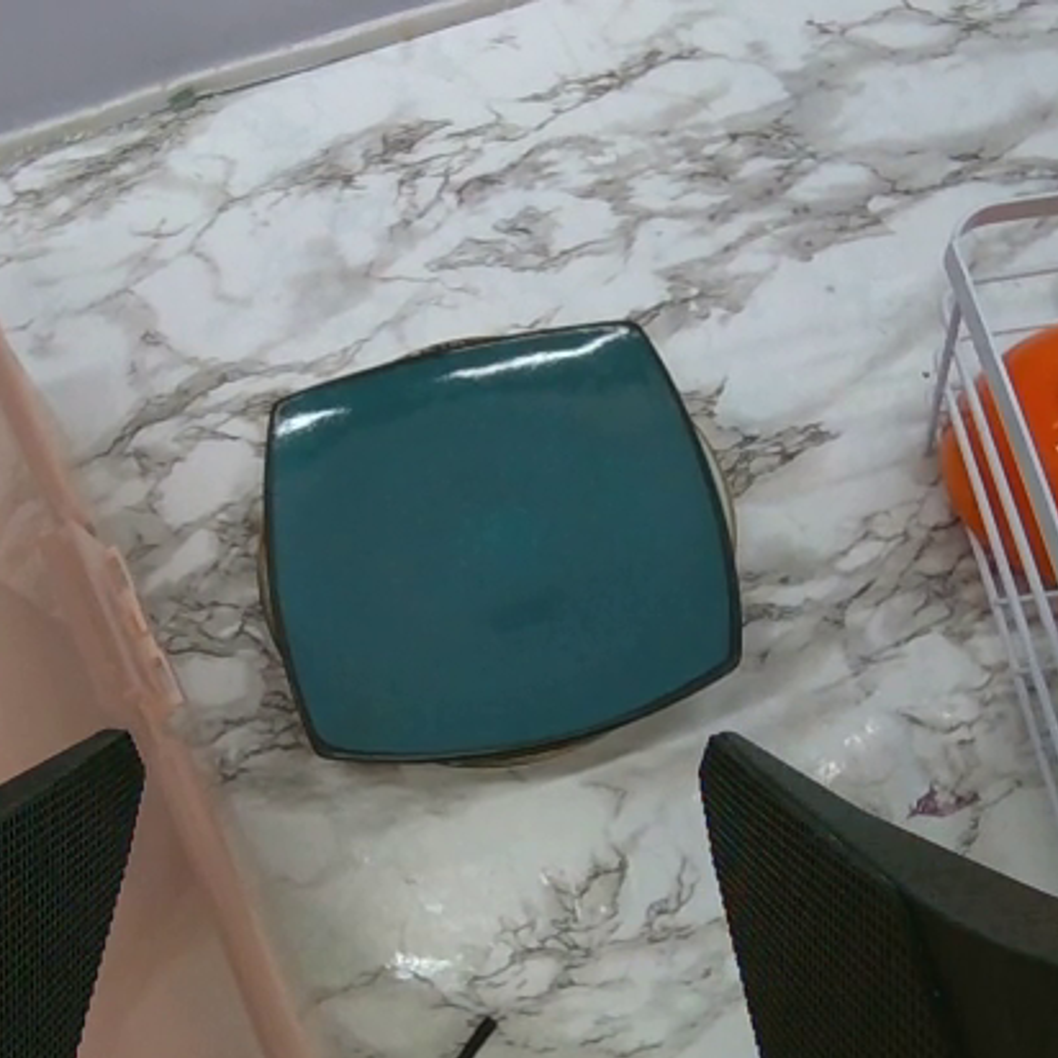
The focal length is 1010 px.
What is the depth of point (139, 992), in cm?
23.8
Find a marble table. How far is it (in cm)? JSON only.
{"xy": [661, 155], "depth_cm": 52.7}
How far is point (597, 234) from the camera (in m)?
0.513
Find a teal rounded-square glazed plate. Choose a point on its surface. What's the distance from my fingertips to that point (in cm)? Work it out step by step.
Where the fingertips would meet: at (418, 755), depth: about 14.9 cm
Teal rounded-square glazed plate: at (502, 540), depth: about 41.7 cm
Ahead = object depth - fingertip depth = 41.7 - 14.9 = 26.8 cm
Right of the fingertips: about 2.3 cm
Down from the fingertips: about -5.5 cm
Total distance = sqrt(ahead^2 + right^2 + down^2) = sqrt(26.8^2 + 2.3^2 + (-5.5)^2) = 27.5 cm
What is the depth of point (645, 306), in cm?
49.3
